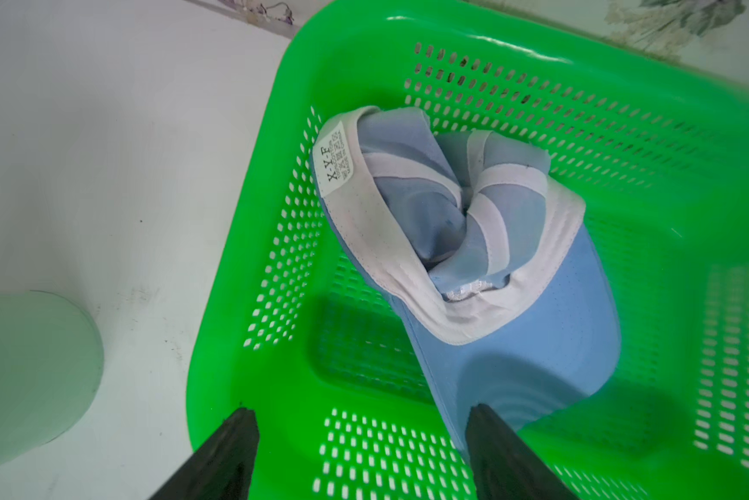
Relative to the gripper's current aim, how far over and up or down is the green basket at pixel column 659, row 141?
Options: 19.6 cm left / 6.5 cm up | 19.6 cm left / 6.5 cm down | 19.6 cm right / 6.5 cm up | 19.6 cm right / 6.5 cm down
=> 19.6 cm right / 6.5 cm up
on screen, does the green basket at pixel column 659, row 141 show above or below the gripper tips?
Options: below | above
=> above
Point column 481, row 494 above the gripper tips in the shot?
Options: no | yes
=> no
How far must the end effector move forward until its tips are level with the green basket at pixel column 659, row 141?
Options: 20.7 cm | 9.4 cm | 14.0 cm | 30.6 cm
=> 14.0 cm
